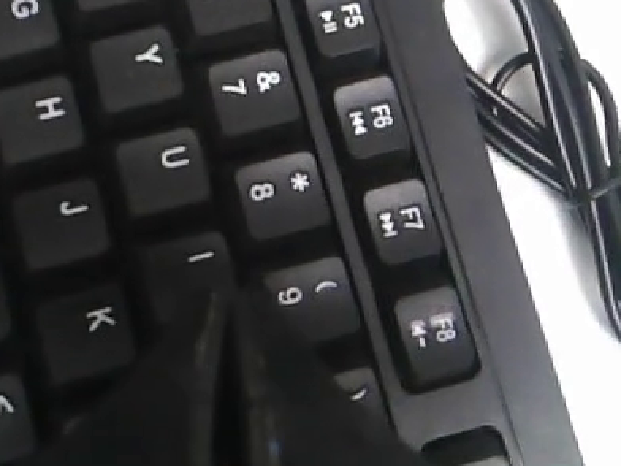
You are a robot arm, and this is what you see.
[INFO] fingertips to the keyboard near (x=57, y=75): 6.1 centimeters
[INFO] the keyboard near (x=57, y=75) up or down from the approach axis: up
